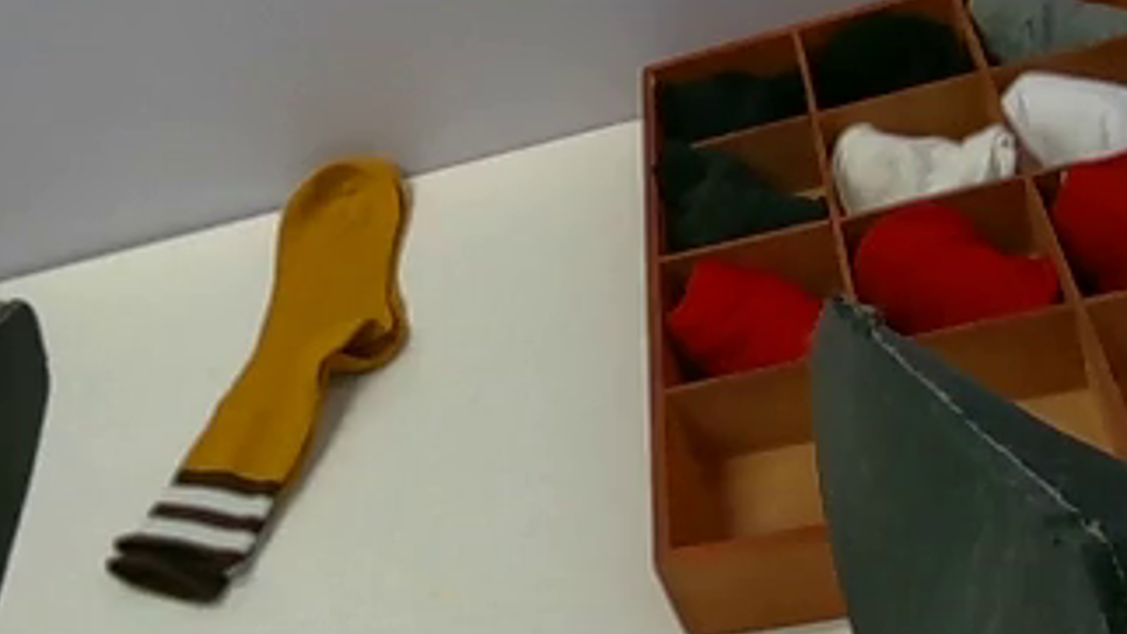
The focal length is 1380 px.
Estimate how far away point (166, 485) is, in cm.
72.3
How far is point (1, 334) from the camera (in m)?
0.139
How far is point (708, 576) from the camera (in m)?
0.509
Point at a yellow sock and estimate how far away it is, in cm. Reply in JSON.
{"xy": [337, 317], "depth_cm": 76.6}
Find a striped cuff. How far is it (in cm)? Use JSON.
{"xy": [204, 527], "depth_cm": 67.6}
